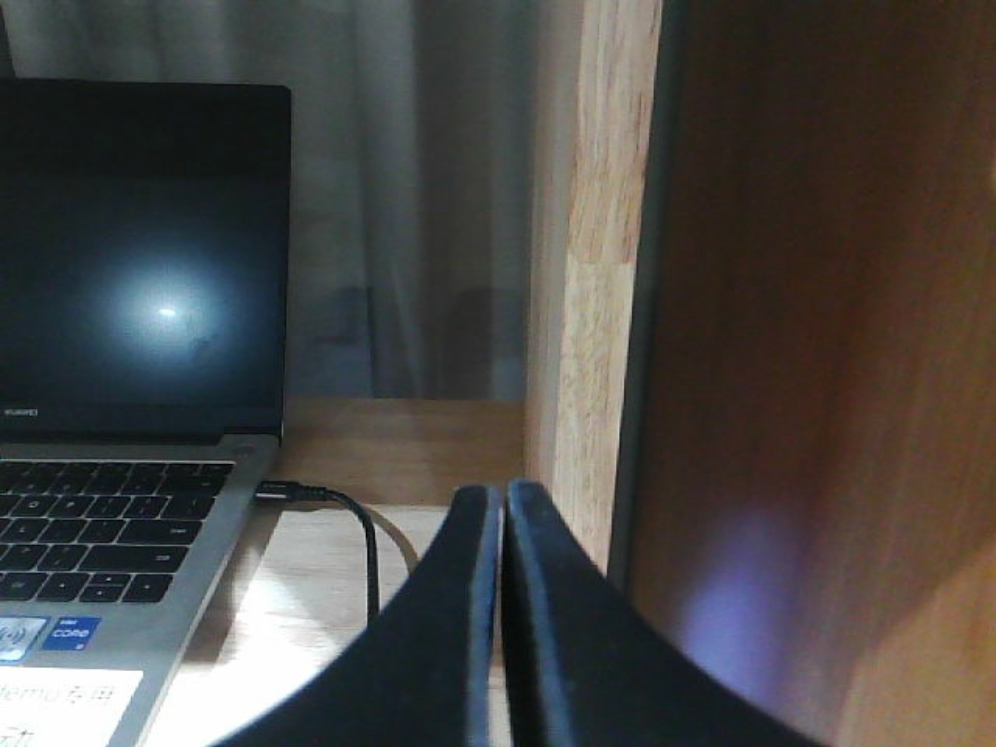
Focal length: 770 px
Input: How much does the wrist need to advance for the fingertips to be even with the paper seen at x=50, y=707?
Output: 12.1 centimetres ahead.
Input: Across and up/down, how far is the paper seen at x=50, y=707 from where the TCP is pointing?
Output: Needs 16.4 centimetres to the left and 15.7 centimetres down to point at the paper seen at x=50, y=707.
